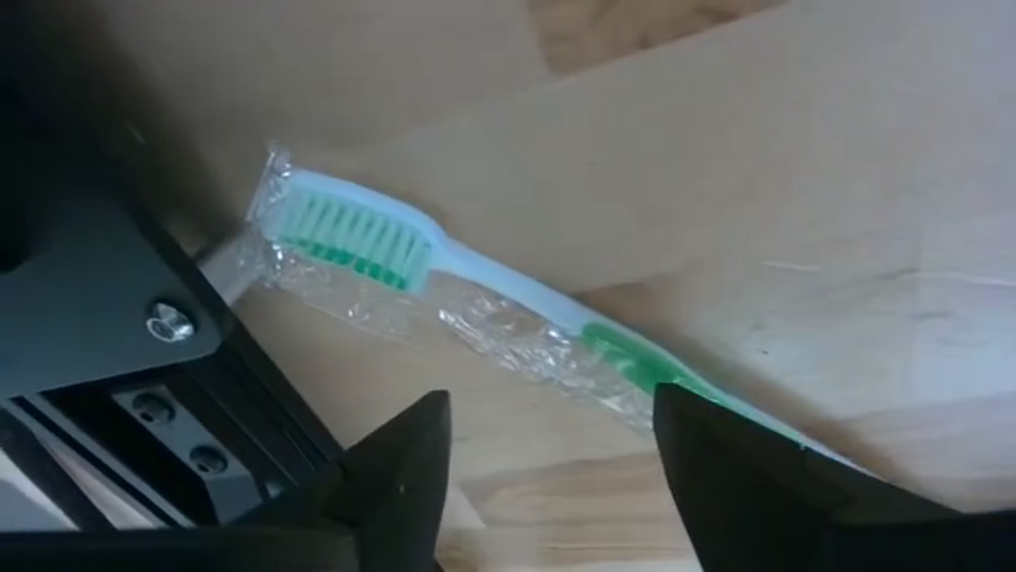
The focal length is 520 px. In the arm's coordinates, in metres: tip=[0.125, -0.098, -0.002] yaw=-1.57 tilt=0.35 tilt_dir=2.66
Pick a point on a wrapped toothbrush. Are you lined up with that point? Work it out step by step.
Wrapped toothbrush: pixel (475, 302)
Spot straight below the gripper: (564, 338)
Error right in the picture: about -0.021 m
Error up in the picture: about 0.007 m
Picture right, in the arm's axes = (cos(yaw), sin(yaw)) = (cos(-1.57), sin(-1.57)) = (0.001, -1.000)
Picture up, in the arm's axes = (-sin(yaw), cos(yaw)) = (1.000, 0.001)
Move = error right * picture right + error up * picture up = -0.021 * (0.001, -1.000) + 0.007 * (1.000, 0.001) = (0.007, 0.021) m
Target = tip + move = (0.125, -0.098) + (0.007, 0.021) = (0.132, -0.077) m
Length of the move = sqrt(0.007^2 + 0.021^2) = 0.022 m
Lined up (within 0.02 m)? 0.022 >= 0.02, so no
